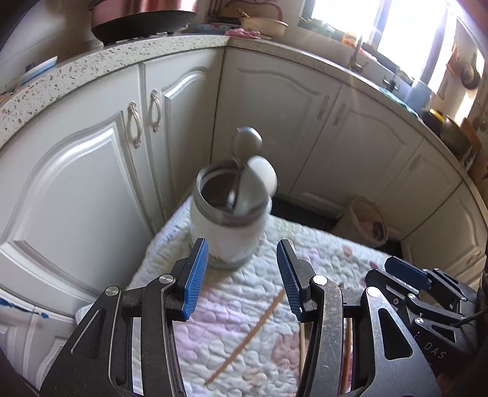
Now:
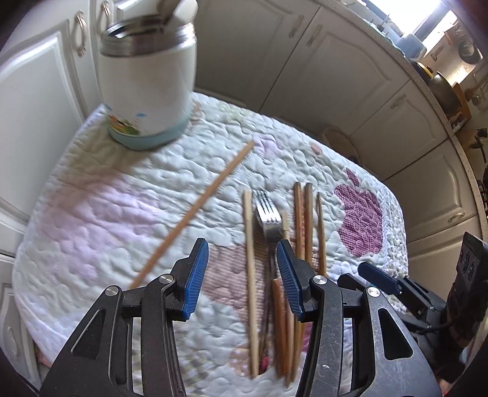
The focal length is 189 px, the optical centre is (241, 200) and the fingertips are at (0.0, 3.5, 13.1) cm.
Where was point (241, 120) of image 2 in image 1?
[293, 239]
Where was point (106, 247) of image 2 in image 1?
[204, 339]
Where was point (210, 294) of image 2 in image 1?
[277, 362]
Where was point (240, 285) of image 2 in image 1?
[295, 356]
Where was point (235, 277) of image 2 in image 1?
[293, 352]
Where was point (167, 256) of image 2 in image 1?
[250, 343]
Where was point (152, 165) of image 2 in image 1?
[234, 282]
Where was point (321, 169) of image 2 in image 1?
[351, 267]
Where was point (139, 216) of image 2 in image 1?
[229, 320]
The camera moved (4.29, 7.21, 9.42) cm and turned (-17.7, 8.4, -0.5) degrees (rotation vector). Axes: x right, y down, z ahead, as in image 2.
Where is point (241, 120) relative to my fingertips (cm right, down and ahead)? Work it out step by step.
In image 1: (293, 239)
Lens distortion: too large to triangulate
Estimated depth: about 23.3 cm
Right of the camera: about 0.0 cm
Down from the camera: about -10.4 cm
From the fingertips = (right, down, depth) - fingertips = (0.0, -10.4, 23.3) - (0.0, 3.5, 13.1) = (0.0, -13.9, 10.2) cm
Is that point where the fingertips would close? no
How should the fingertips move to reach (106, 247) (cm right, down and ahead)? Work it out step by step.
In image 1: (204, 339)
Lens distortion: too large to triangulate
Estimated depth: about 13.5 cm
Right of the camera: about -12.2 cm
Down from the camera: about 4.3 cm
From the fingertips = (right, down, depth) - fingertips = (-12.2, 4.3, 13.5) - (0.0, 3.5, 13.1) = (-12.2, 0.8, 0.4) cm
Is that point where the fingertips would close? no
